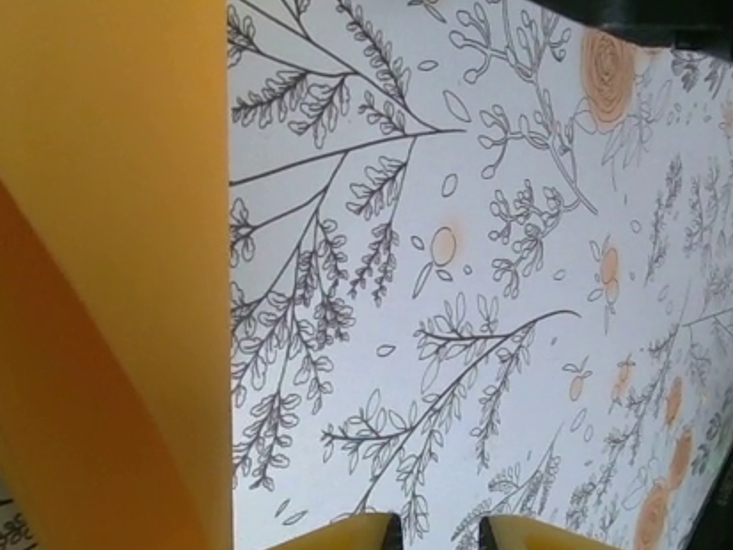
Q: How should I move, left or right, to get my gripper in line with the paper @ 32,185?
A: Left
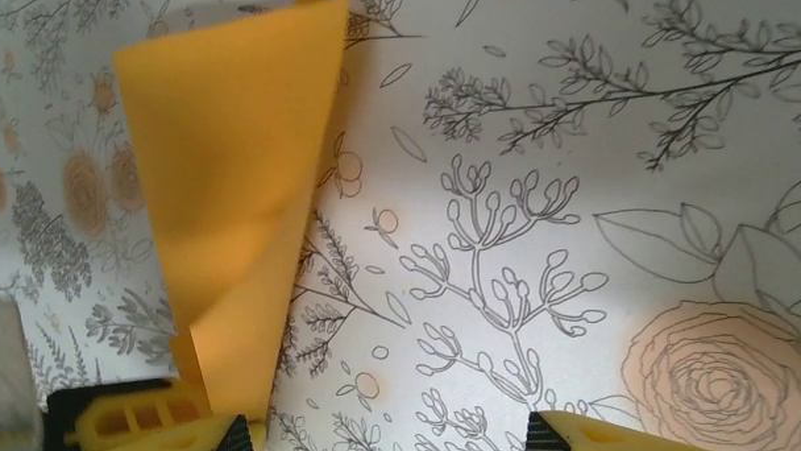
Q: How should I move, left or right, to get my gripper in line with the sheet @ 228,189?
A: Left
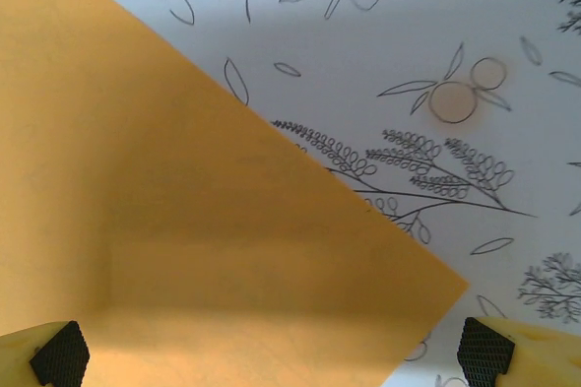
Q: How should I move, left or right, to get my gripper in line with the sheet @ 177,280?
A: Left
